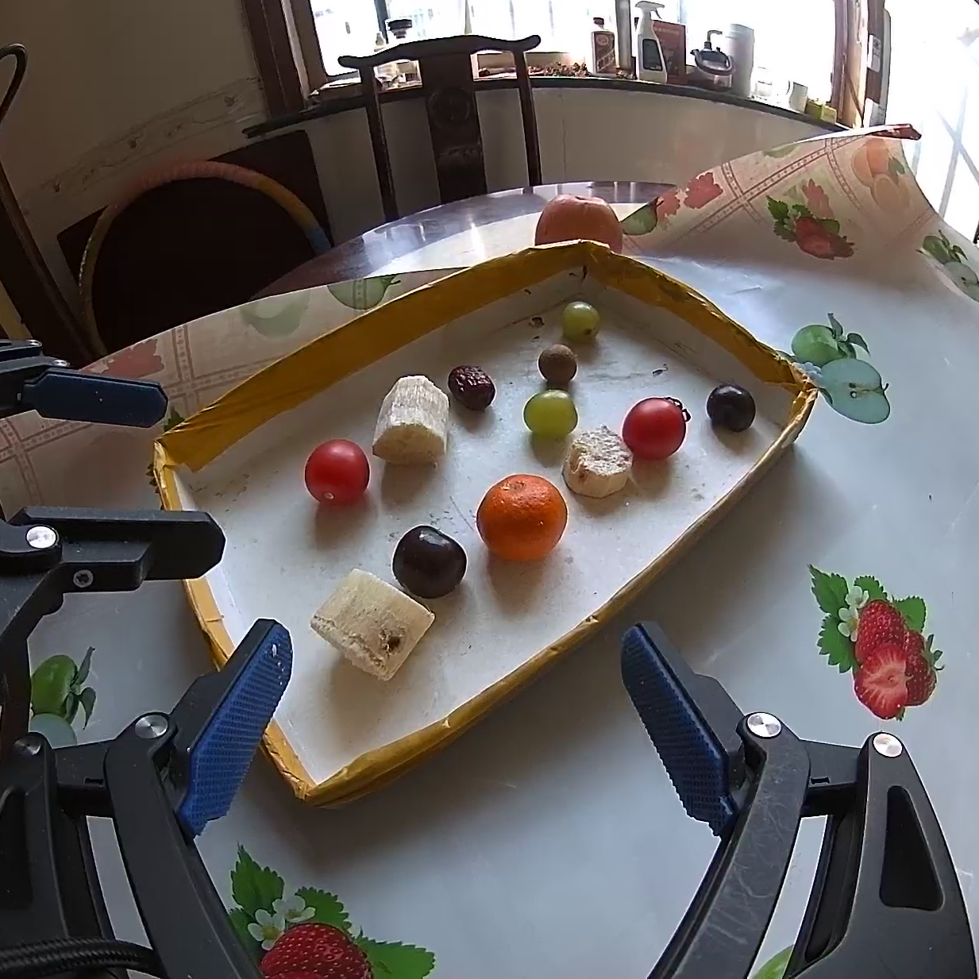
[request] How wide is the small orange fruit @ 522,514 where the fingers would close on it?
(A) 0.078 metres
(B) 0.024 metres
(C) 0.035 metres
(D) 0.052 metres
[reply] C
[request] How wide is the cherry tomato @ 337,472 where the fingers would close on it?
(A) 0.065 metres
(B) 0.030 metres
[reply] B
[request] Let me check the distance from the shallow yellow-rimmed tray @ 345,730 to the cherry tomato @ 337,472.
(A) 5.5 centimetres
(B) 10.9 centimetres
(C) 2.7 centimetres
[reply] B
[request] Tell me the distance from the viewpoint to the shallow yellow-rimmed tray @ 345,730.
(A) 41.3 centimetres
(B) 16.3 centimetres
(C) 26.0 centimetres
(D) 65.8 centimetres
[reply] B
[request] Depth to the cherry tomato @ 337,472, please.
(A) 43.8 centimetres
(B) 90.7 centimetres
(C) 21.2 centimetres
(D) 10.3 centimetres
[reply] C
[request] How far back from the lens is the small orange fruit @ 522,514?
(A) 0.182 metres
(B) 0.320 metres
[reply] A
